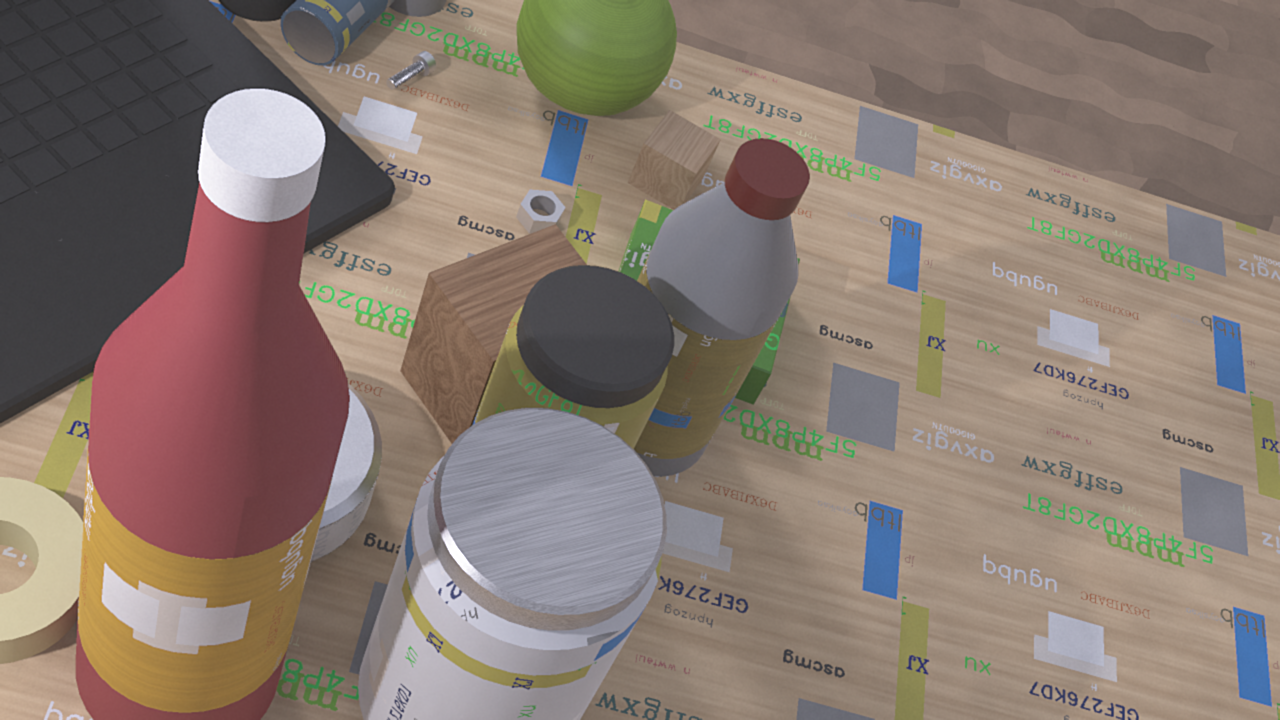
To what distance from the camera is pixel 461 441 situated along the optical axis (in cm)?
59.5

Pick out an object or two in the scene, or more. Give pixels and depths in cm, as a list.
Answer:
- bolt [418,67]: 89.0 cm
- nut [543,204]: 86.4 cm

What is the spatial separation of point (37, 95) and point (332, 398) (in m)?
0.35

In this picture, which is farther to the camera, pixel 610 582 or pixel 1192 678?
pixel 1192 678

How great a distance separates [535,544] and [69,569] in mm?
203

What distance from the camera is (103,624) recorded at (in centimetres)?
59.8

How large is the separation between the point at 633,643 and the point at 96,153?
32.4 centimetres

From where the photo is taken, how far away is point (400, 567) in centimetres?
61.4

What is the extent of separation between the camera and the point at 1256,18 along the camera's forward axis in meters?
2.25

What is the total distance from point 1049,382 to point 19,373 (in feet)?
1.60

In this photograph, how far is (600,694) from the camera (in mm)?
723

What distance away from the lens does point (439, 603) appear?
0.58 m

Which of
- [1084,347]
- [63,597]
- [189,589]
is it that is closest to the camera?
[189,589]

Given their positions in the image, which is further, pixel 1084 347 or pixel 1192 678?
pixel 1084 347

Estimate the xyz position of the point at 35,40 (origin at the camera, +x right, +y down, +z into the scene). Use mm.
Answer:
(-280, -148, 825)

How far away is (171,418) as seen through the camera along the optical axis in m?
0.50

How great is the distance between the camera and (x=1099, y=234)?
96.8cm

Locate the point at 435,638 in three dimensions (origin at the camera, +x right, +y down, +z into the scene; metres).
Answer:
(-0.069, 0.093, 0.599)
